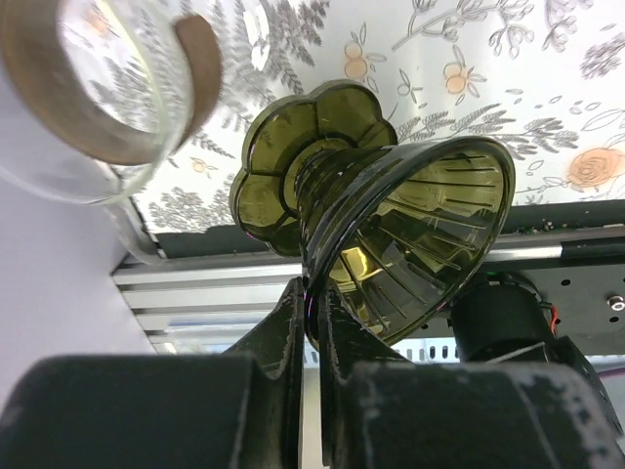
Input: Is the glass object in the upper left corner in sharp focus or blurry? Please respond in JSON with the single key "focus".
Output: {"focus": "blurry"}
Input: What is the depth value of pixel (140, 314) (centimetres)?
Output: 36.3 cm
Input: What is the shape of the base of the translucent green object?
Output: The base is shaped like a flower, with rounded, scalloped petals around its edge.
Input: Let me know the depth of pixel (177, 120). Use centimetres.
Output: 12.8 cm
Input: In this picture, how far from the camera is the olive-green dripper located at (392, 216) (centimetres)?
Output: 19.6 cm
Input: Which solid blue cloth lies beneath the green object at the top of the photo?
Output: The surface beneath it is not solid blue; it is white with a printed pattern of grey leafy sprigs and orange accents.
